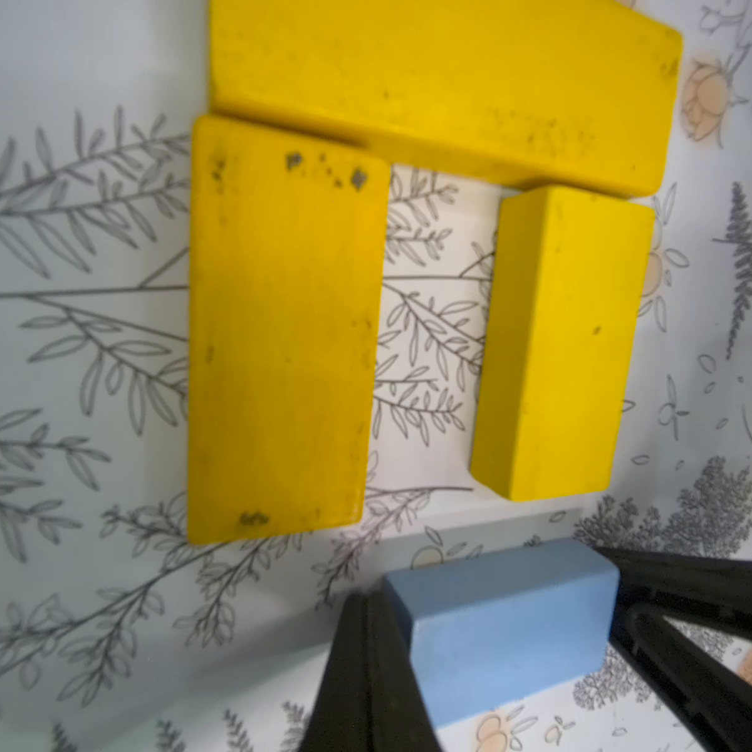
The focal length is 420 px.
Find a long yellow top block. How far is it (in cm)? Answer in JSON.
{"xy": [511, 92], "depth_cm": 7.2}
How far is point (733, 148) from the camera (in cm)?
11.8
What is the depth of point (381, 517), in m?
0.094
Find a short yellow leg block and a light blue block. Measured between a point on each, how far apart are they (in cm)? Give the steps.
Short yellow leg block: pixel (573, 239), depth ≈ 8.3 cm
Light blue block: pixel (506, 617), depth ≈ 9.2 cm
Offset in the image plane ≈ 7.5 cm
Depth offset = 9.2 − 8.3 = 0.9 cm
Distance = √(offset in the image plane² + depth offset²) = √(7.5² + 0.9²) = 7.6 cm
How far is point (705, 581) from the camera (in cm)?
9.9
